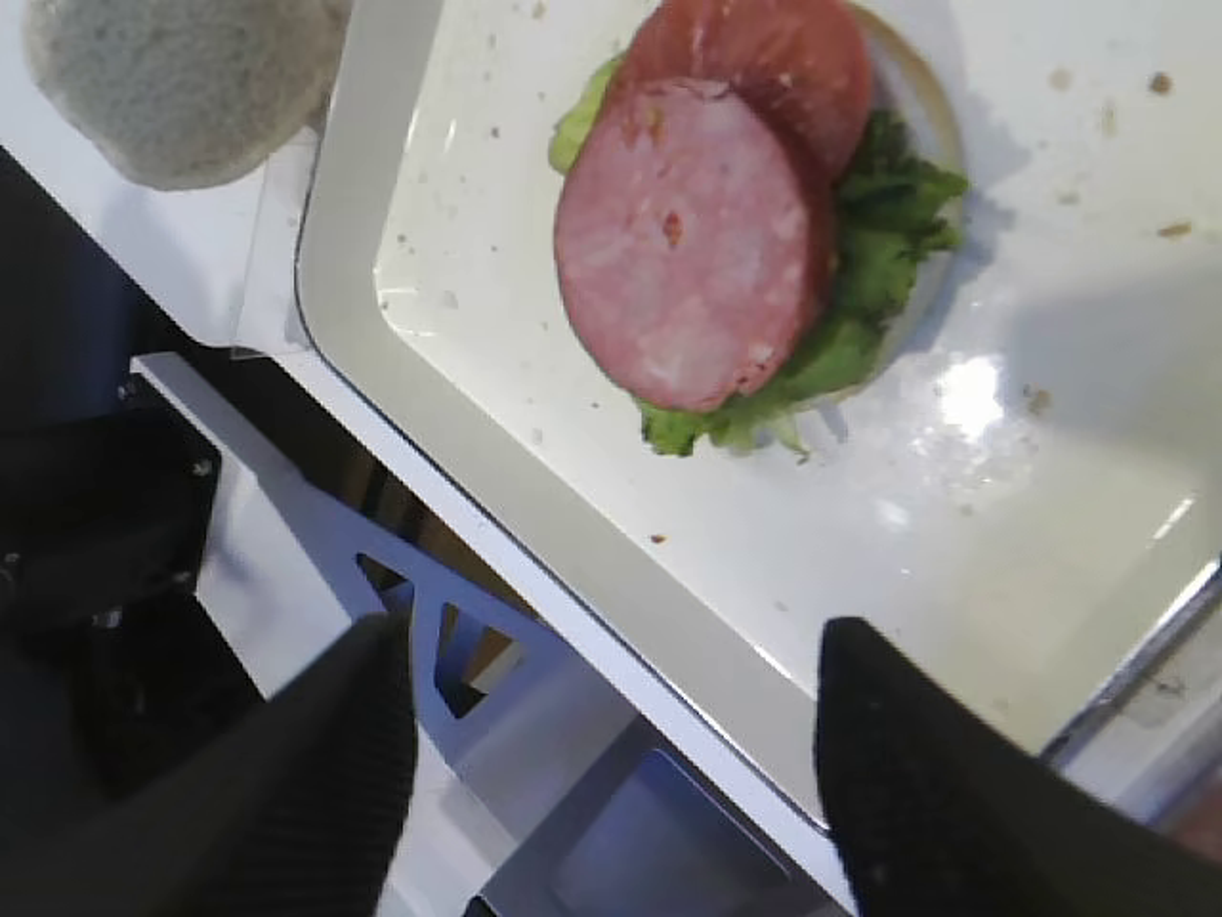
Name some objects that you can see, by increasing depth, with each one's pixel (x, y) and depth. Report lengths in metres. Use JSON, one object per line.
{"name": "red tomato slice", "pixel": [804, 65], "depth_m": 0.178}
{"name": "green lettuce leaf", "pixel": [890, 201], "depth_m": 0.183}
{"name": "pink sausage slice", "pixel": [694, 256], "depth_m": 0.183}
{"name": "white tray", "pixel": [1026, 495], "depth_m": 0.199}
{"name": "round bread bun", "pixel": [174, 94], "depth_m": 0.274}

